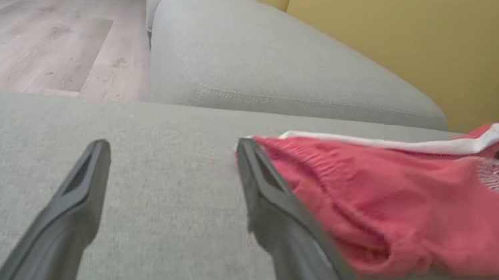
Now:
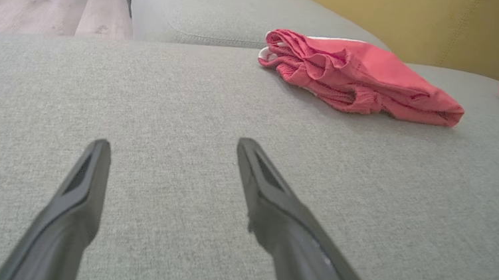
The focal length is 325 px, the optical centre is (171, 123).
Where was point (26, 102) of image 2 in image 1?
out of view
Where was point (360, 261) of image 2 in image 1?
out of view
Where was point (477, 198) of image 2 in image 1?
out of view
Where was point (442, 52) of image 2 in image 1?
out of view
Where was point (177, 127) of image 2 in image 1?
out of view
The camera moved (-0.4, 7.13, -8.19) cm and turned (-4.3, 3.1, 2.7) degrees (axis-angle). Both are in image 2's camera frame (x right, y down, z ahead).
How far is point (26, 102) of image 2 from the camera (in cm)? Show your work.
In image 1: out of view, so can't triangulate
Depth ≈ 26.2 cm
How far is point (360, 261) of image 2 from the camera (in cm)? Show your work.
In image 1: out of view, so can't triangulate
Depth ≈ 18.2 cm
